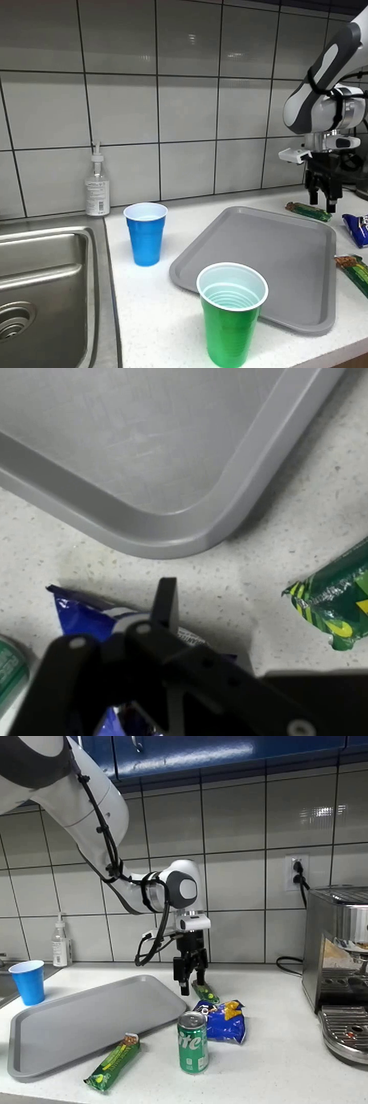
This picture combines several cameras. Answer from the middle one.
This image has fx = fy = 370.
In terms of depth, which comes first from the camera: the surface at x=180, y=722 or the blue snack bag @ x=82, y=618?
The surface at x=180, y=722
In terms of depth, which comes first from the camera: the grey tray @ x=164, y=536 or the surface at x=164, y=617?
The surface at x=164, y=617
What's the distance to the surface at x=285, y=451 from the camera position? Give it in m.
0.16 m
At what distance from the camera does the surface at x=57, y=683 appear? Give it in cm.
9 cm
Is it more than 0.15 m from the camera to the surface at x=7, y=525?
Yes
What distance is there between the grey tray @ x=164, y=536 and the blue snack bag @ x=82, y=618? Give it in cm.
7 cm
